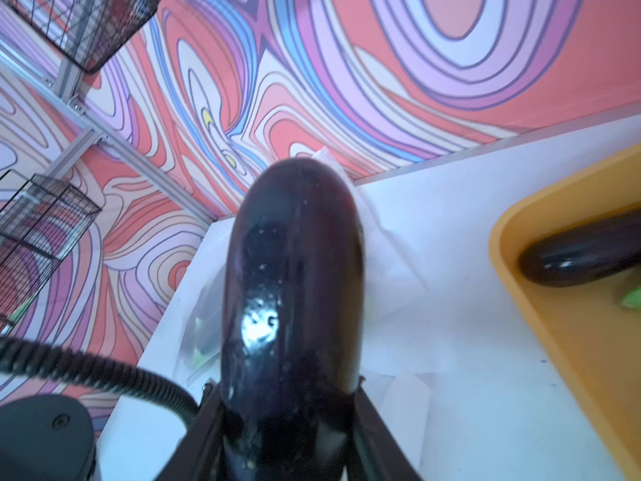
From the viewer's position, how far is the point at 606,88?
34.3 cm

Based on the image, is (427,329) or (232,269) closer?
(232,269)

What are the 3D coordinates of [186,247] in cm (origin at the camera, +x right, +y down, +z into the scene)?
(-41.9, 1.9, 79.1)

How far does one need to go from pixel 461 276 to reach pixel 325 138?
1.043ft

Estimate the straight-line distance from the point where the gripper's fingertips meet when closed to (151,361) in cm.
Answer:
66.4

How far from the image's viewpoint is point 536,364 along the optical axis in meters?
0.250

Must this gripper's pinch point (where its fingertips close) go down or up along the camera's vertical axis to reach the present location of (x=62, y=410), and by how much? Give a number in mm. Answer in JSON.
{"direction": "down", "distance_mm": 30}

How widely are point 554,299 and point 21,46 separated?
3.198ft

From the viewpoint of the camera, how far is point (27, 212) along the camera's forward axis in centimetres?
49.8

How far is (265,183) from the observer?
8.0 cm

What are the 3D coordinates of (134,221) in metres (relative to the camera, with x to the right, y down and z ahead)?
(-0.514, -0.049, 0.689)

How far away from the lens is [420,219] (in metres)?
0.394

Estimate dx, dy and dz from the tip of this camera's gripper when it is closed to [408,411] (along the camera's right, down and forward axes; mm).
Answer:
(95, 105, 182)

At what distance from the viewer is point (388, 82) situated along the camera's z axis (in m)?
0.401

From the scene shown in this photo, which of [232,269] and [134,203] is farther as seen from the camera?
[134,203]

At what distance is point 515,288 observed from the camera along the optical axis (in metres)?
0.220

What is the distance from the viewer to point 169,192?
75.6 centimetres

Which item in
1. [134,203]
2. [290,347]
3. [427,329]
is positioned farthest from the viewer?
[134,203]

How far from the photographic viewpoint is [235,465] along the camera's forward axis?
0.212ft

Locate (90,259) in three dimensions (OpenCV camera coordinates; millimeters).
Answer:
(-569, 45, 603)

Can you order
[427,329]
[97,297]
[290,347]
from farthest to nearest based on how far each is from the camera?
[97,297] > [427,329] > [290,347]

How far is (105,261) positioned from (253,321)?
767mm

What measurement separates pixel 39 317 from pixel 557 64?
96.4cm

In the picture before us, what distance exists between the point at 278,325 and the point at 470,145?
1.508 ft

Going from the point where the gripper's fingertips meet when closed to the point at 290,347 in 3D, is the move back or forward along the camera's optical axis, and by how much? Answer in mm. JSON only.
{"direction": "back", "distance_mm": 23}

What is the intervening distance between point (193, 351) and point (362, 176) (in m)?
0.436
